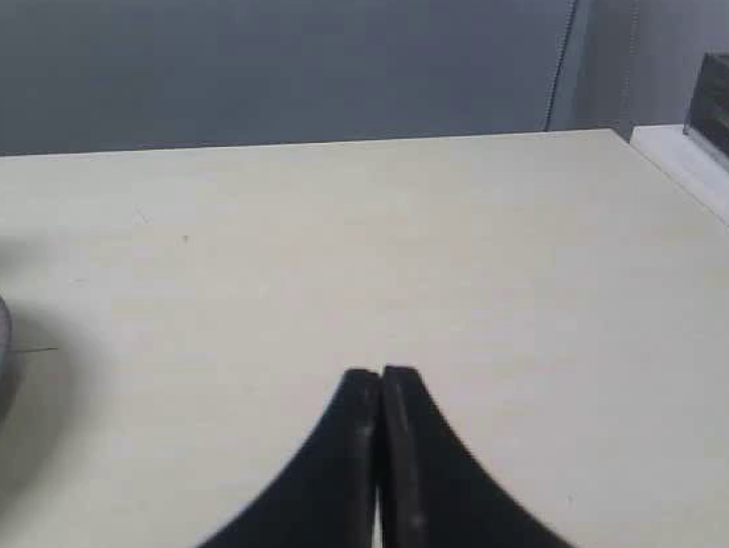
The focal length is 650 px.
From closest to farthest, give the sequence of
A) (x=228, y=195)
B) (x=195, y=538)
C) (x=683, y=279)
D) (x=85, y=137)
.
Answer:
(x=195, y=538)
(x=683, y=279)
(x=228, y=195)
(x=85, y=137)

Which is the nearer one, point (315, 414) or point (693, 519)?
point (693, 519)

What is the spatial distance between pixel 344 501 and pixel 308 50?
2.904 feet

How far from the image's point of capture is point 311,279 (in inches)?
18.85

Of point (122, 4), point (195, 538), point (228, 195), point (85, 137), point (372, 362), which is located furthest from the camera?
point (85, 137)

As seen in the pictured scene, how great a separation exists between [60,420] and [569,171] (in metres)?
0.480

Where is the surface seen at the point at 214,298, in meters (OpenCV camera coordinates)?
(-0.104, 0.017, 0.460)

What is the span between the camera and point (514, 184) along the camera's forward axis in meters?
0.602

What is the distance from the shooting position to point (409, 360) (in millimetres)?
409

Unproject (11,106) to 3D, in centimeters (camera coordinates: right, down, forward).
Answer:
(-46.2, -22.0, 86.6)

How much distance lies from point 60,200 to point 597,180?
48.5 cm

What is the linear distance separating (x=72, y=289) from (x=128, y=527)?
0.209 metres

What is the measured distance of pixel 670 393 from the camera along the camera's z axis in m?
0.387

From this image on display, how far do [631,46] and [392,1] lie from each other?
34.5 cm

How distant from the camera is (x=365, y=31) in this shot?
0.891m

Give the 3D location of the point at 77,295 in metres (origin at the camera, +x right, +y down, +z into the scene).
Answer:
(-0.198, 0.015, 0.462)

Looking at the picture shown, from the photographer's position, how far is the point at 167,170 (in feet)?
2.046

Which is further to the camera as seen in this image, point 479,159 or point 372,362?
point 479,159

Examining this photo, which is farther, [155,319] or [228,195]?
[228,195]

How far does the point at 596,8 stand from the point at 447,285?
670mm

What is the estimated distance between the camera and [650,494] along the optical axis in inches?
13.01

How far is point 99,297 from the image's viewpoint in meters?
0.461

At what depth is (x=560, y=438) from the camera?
36.0cm
